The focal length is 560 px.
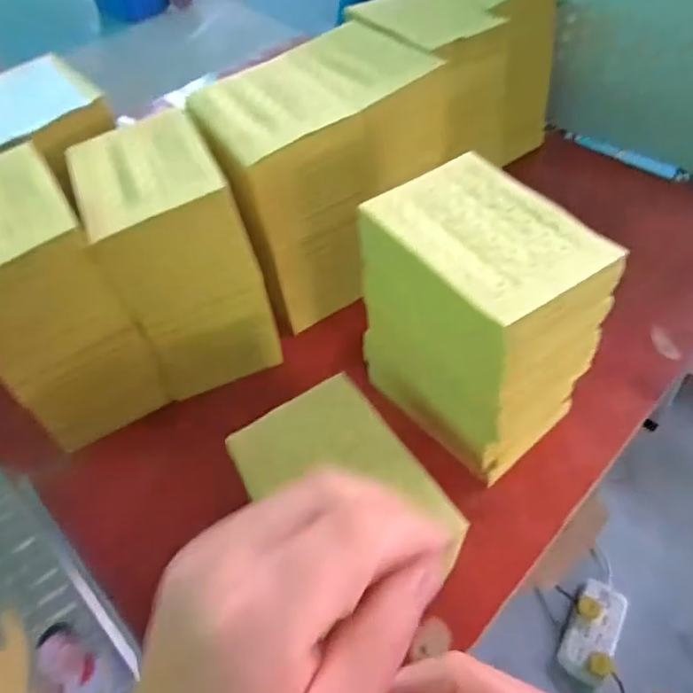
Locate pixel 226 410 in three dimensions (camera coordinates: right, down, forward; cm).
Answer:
(-12.5, 6.7, 57.9)

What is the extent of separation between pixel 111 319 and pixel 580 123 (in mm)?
750

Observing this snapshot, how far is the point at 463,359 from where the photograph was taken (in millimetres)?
411

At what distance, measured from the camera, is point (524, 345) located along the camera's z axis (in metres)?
0.38

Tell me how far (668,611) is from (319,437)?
4.214ft

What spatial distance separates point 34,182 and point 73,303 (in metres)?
0.12

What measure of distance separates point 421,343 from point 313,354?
6.79 inches

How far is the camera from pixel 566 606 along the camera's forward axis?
121.7 centimetres

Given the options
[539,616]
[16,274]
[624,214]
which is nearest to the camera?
[16,274]

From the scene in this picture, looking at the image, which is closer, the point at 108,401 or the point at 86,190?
the point at 86,190

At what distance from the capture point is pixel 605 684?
1.16m

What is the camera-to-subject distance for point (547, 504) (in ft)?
1.62

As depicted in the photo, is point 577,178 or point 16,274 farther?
point 577,178

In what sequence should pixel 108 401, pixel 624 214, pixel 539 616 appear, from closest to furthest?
pixel 108 401 → pixel 624 214 → pixel 539 616

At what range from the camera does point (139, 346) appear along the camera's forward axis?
1.686ft

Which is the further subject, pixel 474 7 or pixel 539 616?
pixel 539 616

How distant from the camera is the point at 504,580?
464 mm

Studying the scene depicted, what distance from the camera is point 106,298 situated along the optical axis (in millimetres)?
472

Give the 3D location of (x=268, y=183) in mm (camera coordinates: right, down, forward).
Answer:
(-69, -145, 497)

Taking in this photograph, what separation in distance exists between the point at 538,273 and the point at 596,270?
0.04 meters

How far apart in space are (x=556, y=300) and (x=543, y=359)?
5.9cm

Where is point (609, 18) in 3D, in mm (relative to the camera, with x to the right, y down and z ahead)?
(361, -451, 764)

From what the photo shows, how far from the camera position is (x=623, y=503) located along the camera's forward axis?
4.575 ft
